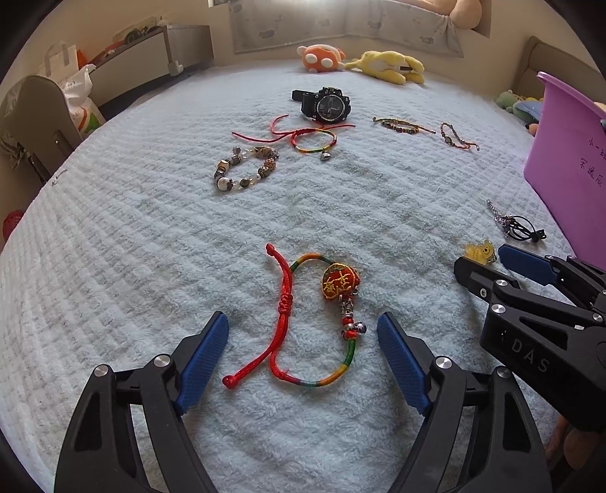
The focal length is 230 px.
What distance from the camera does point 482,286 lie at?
0.100 meters

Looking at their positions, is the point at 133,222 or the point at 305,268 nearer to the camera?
the point at 305,268

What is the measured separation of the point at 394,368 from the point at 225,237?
0.127 metres

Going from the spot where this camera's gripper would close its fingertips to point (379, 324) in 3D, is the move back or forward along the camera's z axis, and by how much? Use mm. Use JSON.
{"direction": "back", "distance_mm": 22}

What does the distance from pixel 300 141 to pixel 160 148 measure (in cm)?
19.9

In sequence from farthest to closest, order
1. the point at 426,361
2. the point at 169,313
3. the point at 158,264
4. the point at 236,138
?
the point at 236,138 → the point at 158,264 → the point at 169,313 → the point at 426,361

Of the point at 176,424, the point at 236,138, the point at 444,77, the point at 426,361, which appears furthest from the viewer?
the point at 444,77

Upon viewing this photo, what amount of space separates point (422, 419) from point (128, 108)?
3.281ft

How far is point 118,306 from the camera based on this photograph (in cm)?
11.7

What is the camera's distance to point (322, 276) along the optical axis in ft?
0.429

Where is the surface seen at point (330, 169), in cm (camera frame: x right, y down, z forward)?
(2.4, -7.5, 19.6)

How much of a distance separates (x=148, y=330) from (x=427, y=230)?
7.65 inches

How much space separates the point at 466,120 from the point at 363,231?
1.527 ft

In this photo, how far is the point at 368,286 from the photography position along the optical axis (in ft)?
0.412

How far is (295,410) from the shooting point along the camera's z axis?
8.7 centimetres

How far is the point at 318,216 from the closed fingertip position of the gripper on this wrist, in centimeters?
6.7

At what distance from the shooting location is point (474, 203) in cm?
17.4

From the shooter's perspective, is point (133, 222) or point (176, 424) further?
point (133, 222)

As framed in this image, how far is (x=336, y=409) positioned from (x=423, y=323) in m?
0.064

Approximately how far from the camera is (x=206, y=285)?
0.416 ft

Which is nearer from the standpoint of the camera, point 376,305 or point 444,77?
point 376,305

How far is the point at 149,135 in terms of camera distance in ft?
0.966

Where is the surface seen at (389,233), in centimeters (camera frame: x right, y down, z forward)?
(5.8, -1.4, 14.9)

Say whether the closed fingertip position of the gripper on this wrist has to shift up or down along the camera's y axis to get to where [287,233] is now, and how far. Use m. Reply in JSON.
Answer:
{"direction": "up", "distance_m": 0.048}

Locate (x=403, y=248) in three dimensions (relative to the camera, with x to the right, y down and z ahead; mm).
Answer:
(65, -3, 141)

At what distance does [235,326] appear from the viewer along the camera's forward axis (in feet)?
0.367

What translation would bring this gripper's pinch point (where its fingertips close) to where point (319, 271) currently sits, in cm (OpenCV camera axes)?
(0.9, -2.5, 0.2)
